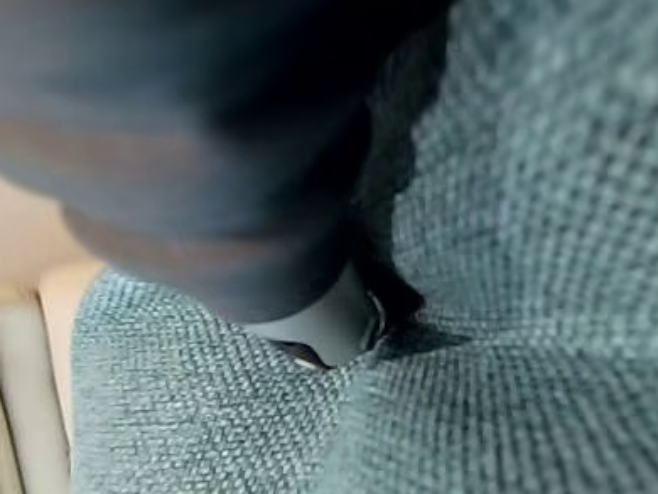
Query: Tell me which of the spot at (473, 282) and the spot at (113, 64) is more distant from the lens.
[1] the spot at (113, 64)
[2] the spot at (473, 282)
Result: [2] the spot at (473, 282)
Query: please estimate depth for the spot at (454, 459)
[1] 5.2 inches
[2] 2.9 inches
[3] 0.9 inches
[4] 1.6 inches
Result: [2] 2.9 inches
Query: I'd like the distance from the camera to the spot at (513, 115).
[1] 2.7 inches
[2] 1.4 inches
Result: [1] 2.7 inches
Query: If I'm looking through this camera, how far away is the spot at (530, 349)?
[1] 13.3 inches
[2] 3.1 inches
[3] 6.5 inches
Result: [2] 3.1 inches
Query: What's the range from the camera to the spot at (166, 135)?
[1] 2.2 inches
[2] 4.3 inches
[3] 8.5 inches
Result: [1] 2.2 inches
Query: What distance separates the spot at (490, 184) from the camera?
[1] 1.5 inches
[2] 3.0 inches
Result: [2] 3.0 inches
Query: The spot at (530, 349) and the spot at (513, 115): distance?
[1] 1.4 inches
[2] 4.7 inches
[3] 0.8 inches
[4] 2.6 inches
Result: [1] 1.4 inches
